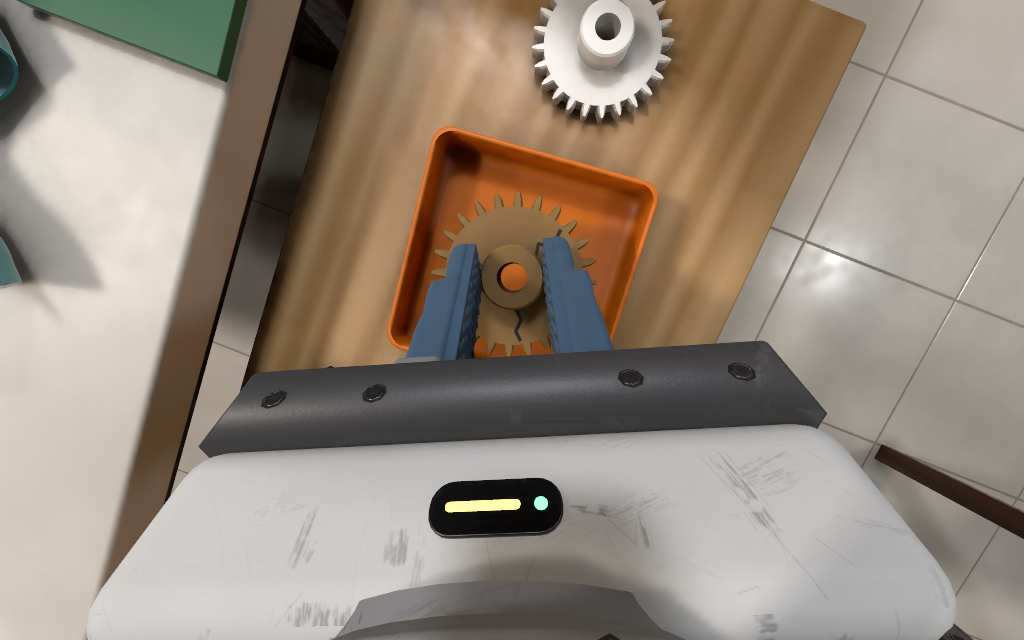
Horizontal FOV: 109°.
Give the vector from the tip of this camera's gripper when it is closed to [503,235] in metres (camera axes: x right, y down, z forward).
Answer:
(-0.004, -0.013, 0.008)

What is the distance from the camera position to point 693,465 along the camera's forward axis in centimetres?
5.5

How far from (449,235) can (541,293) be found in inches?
1.98

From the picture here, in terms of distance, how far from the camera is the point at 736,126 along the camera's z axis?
0.706 ft

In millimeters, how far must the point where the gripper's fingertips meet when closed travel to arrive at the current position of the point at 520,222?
21

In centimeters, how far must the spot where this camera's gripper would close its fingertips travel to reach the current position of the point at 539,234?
2.0

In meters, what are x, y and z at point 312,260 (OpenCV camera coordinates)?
(-0.127, -0.038, 0.236)

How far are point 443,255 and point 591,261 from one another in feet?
0.23

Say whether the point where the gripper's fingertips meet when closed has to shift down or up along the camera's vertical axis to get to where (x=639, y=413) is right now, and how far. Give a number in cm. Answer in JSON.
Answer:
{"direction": "down", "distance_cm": 4.2}

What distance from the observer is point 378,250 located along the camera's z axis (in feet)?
0.77

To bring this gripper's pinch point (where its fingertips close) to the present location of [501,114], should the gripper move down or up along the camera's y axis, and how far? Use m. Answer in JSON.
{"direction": "up", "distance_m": 0.096}

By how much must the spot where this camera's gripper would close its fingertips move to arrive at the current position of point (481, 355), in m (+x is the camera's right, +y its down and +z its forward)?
(-0.019, 0.048, 0.071)

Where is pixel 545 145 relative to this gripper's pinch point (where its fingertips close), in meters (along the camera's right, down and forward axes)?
(0.020, -0.078, 0.059)

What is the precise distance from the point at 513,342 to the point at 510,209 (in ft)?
0.20

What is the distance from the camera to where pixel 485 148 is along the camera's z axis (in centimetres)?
20.8

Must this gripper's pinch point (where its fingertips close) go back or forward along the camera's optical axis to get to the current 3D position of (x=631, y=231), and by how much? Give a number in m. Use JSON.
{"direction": "forward", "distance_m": 0.057}

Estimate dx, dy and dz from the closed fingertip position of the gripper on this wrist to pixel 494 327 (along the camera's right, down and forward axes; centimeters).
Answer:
(-0.8, 2.9, 1.4)

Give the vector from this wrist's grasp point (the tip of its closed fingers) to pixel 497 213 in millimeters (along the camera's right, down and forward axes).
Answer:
(-6, -23, 7)

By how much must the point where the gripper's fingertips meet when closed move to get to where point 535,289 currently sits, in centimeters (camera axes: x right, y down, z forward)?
(1.0, 1.3, -0.3)

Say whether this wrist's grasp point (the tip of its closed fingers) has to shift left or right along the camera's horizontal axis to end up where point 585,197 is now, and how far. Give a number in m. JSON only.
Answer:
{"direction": "right", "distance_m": 0.044}
